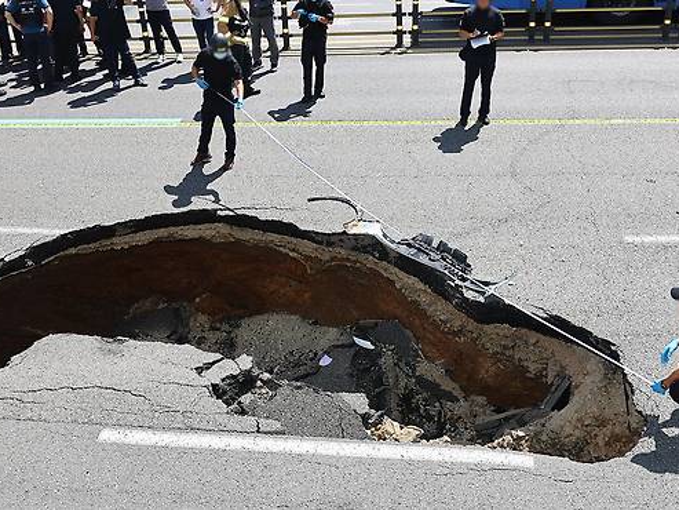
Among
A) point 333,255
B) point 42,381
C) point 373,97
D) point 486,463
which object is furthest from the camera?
point 373,97

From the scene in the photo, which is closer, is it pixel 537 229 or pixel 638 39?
pixel 537 229

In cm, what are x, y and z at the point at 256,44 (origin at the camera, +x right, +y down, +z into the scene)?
(-160, -406, 1454)

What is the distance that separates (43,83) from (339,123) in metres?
6.04

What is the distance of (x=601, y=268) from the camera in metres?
7.14

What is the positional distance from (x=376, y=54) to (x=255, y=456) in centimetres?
1200

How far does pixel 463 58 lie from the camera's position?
34.9ft

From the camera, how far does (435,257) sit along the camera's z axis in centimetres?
718

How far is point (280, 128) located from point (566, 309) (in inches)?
235

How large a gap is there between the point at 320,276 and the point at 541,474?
342 cm

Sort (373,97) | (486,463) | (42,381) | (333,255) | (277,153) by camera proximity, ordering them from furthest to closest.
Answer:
(373,97) > (277,153) > (333,255) > (42,381) > (486,463)

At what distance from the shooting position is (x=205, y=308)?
820cm

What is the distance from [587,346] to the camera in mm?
5949

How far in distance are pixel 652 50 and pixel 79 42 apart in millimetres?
11338

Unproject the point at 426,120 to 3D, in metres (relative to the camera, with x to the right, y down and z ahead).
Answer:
(1.32, -2.04, 11.37)

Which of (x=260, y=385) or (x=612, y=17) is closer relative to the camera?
(x=260, y=385)

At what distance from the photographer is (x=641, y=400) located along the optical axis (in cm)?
538

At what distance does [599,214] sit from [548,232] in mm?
784

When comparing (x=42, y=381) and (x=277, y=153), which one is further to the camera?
(x=277, y=153)

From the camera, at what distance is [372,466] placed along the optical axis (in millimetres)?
4955

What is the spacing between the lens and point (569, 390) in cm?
584

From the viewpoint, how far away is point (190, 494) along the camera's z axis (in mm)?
4778

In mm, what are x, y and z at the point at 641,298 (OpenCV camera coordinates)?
(2674, 385, 6634)
